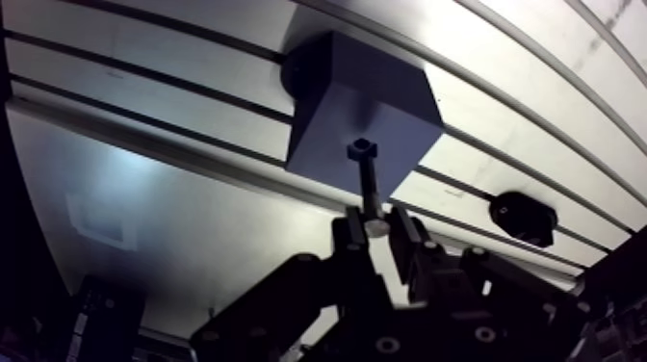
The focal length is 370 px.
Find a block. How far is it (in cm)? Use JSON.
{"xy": [361, 110], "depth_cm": 20.1}
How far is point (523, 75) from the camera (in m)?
0.24
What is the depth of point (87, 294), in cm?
51.7
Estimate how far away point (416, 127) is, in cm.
20.6
